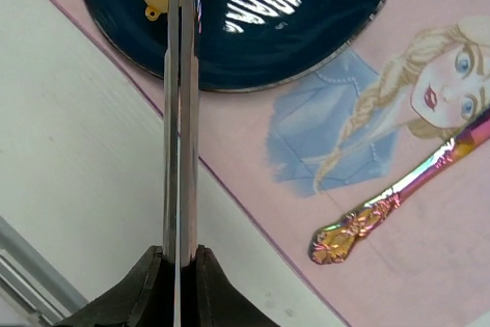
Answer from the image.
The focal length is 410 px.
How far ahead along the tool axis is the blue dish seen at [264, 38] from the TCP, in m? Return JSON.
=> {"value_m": 0.125}
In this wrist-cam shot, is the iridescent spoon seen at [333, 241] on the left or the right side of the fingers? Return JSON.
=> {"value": "right"}
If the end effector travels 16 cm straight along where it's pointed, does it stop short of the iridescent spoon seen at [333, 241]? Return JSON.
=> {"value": false}
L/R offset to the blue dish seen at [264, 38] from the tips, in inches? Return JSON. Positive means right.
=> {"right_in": 1.6}
